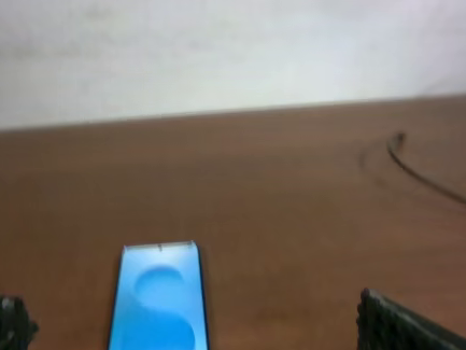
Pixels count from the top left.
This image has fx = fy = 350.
Question: Robot, is the phone located at [158, 333] under 40 centimetres from your finger tips?
Answer: Yes

